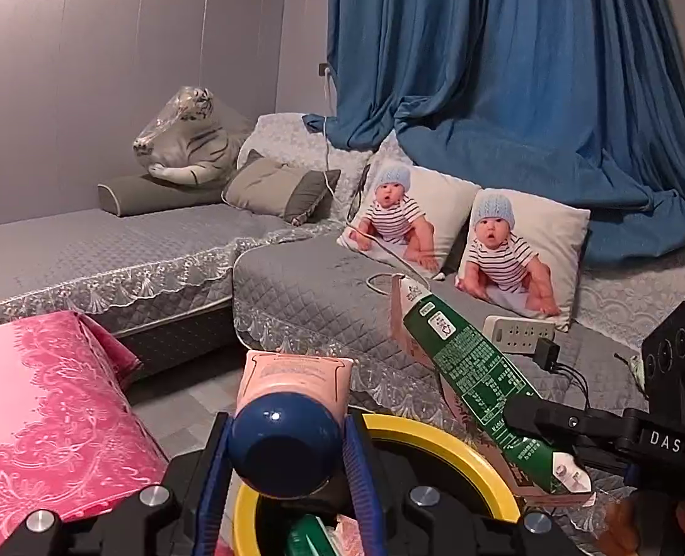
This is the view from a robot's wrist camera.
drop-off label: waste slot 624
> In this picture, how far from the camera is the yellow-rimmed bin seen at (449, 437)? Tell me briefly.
Looking through the camera, the yellow-rimmed bin seen at (449, 437) is about 0.399m away.
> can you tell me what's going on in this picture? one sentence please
a gripper is holding a pink tube with a blue cap over a yellow-rimmed bin, with a grey sofa, cushions and blue curtains in the background.
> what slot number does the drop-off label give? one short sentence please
the label gives slot 624.
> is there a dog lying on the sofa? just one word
no
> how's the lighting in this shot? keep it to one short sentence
it's lit well enough indoors to see the room clearly.
